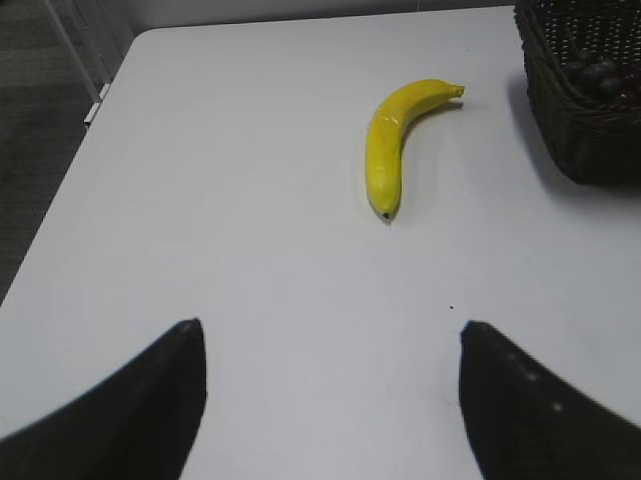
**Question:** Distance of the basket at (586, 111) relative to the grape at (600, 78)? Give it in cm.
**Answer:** ~11cm

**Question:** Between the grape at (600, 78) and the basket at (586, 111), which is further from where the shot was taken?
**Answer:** the grape

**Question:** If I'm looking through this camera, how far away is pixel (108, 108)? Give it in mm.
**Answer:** ~553mm

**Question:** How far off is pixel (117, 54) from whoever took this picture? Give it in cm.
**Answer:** ~71cm

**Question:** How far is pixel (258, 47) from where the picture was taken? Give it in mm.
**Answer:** ~614mm

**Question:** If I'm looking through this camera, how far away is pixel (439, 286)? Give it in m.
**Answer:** ~0.38m

